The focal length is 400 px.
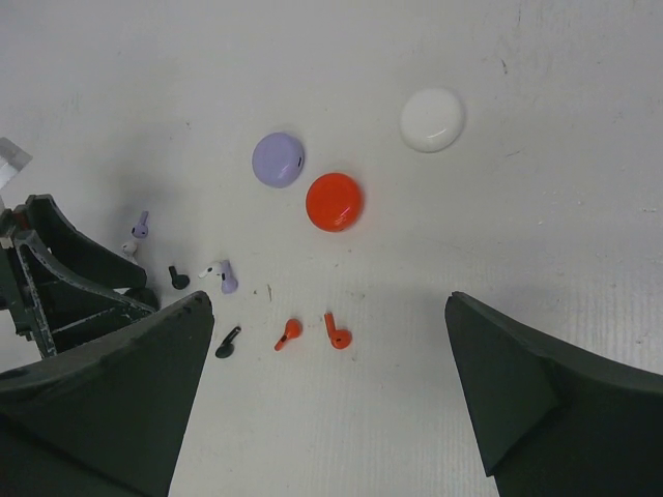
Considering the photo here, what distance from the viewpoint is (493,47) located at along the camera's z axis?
30.6 cm

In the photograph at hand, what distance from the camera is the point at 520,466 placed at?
0.093 m

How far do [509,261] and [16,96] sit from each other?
735 millimetres

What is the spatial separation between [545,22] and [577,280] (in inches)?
7.45

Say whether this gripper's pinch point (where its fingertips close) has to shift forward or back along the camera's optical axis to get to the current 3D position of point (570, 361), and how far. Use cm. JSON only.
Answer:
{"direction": "back", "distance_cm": 6.6}

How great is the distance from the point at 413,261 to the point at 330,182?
0.092 meters

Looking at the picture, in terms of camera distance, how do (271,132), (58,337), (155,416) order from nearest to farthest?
(155,416)
(58,337)
(271,132)

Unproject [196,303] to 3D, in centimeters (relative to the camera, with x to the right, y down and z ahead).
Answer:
(-4.5, 1.7, 13.1)

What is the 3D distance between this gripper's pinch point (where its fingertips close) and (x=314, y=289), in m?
0.200

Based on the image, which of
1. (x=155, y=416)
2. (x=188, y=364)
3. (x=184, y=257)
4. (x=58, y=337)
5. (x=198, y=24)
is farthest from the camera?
(x=198, y=24)

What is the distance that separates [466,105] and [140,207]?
361 mm

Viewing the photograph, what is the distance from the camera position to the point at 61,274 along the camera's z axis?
0.983ft

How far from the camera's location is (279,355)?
0.355 metres

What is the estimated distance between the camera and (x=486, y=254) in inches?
11.45

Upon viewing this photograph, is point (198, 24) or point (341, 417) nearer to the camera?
point (341, 417)

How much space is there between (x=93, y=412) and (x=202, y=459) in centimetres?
35.4

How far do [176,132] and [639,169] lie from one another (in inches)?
16.77

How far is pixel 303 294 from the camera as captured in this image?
1.157ft

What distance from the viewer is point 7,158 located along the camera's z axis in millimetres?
288

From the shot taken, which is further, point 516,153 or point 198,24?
point 198,24

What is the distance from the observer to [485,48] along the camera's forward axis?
1.013ft

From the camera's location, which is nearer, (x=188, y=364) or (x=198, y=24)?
(x=188, y=364)

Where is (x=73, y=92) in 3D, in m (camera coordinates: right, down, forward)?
(-0.357, -0.218, 0.548)

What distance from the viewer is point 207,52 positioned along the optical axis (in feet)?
1.449

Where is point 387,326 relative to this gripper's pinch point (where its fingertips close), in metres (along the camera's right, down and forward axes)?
(0.044, 0.041, 0.167)

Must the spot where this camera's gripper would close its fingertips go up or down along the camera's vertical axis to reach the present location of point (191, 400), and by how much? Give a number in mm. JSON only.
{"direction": "down", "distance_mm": 30}

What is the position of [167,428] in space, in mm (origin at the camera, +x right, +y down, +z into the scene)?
(-45, 48, 109)
